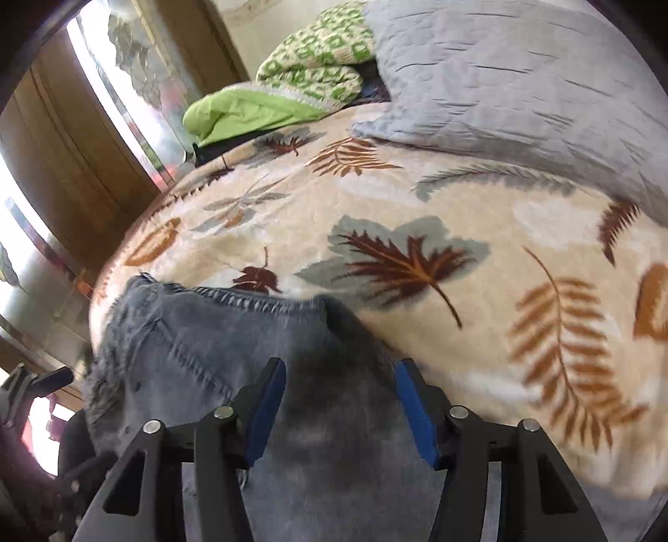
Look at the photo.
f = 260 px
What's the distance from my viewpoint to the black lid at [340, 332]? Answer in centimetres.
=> not in this picture
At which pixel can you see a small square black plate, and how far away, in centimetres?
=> no small square black plate in view
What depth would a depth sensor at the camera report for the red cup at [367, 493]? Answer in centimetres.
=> not found
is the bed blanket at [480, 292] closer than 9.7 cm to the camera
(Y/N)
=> N
